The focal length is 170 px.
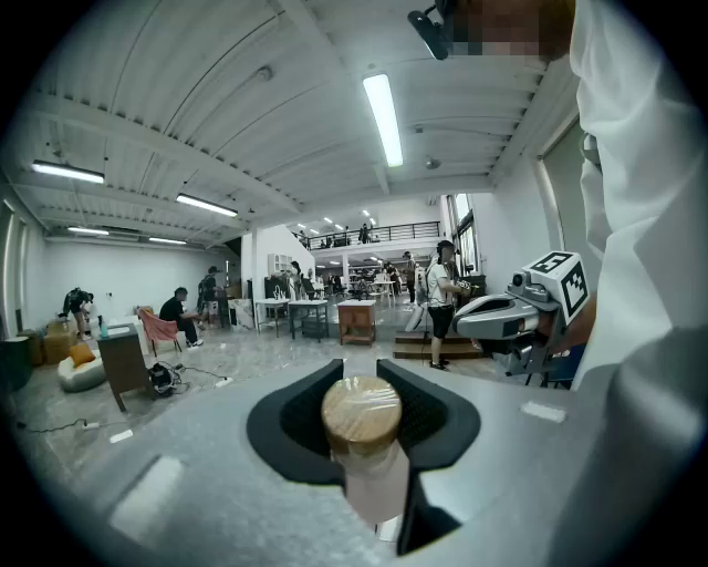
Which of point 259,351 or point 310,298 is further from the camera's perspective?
point 310,298

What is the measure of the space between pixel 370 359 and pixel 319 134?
3.075 m

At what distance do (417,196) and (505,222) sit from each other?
5.171ft

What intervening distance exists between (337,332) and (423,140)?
355.5 cm

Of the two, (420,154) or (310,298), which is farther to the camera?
(310,298)

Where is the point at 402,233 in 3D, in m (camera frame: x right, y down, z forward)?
(1.826, -1.850, 6.229)

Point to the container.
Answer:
[368,465]

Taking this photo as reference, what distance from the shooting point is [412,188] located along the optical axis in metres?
2.654

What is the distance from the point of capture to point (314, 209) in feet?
10.982

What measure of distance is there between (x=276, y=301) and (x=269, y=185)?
2.405 meters

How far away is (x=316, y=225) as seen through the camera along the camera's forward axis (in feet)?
21.211

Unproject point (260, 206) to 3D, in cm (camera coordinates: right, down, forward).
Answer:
(-212.4, -166.4, 327.4)

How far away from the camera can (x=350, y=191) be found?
3.034 metres

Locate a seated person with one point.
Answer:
[176, 315]

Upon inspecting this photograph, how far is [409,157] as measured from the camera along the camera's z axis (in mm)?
2041

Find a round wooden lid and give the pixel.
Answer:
(361, 408)

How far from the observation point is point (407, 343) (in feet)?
8.284

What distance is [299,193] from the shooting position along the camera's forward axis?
2.954m

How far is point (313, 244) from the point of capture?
6.496 meters

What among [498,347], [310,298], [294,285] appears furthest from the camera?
[294,285]
